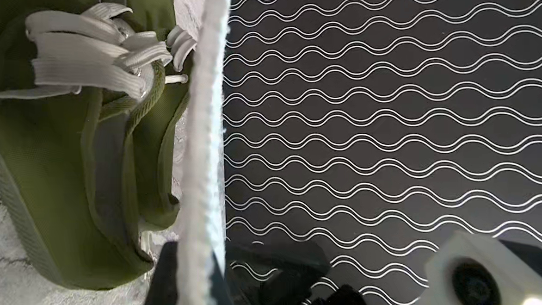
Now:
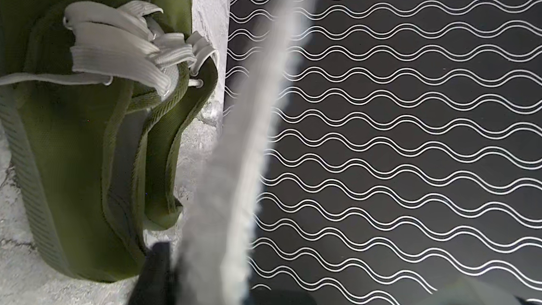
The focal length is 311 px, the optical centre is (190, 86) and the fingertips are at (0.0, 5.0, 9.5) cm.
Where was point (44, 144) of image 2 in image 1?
[20, 161]
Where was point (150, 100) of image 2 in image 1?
[125, 103]
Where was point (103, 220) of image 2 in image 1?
[93, 229]
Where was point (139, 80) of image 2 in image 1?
[106, 86]
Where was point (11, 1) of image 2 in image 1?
out of view
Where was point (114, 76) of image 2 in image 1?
[80, 85]
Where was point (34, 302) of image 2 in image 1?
out of view
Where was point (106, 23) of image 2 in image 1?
[66, 31]
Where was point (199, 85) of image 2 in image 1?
[184, 80]
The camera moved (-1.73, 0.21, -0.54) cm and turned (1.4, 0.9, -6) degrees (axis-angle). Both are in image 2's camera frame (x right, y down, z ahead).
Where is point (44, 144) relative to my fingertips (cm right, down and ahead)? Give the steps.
In image 1: (20, 161)
Lens distortion: small
Without the rotation = (20, 161) rotated by (-1.4, -0.9, 6) degrees = (5, 151)
Parallax in x = 5 − 44 = -39 px
Pixels from centre = 5 − 190 = -185 px
Depth = (focal length × move right − pixels from centre × move ahead) / parallax = (311 × (-1.73) − (-185) × (-0.54)) / (-39) = (-538.03 − 99.9) / (-39) = -637.93 / (-39) = 16.4 cm
Right of the camera ≈ -7.7 cm
Down from the camera ≈ 2.9 cm
From the fingertips = (right, down, depth) − fingertips = (-7.7, 2.9, 16.4) − (0.0, 5.0, 9.5) = (-7.7, -2.1, 6.9) cm
Would the fingertips close on that exact spot? no
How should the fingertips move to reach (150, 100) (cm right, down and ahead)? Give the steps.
In image 1: (125, 103)
Lens distortion: small
Without the rotation = (125, 103) rotated by (-1.4, -0.9, 6) degrees = (118, 104)
Parallax in x = 118 − 150 = -32 px
Pixels from centre = 118 − 190 = -72 px
Depth = (focal length × move right − pixels from centre × move ahead) / parallax = (311 × (-1.73) − (-72) × (-0.54)) / (-32) = (-538.03 − 38.88) / (-32) = -576.91 / (-32) = 18.0 cm
Right of the camera = (x − centre x) × depth / focal length = (150 − 190) × 18.0 / 311 = -2.3 cm
Down from the camera = (y − centre y) × depth / focal length = (100 − 86) × 18.0 / 311 = 0.8 cm
From the fingertips = (right, down, depth) − fingertips = (-2.3, 0.8, 18.0) − (0.0, 5.0, 9.5) = (-2.3, -4.2, 8.5) cm
Would the fingertips close on that exact spot? no
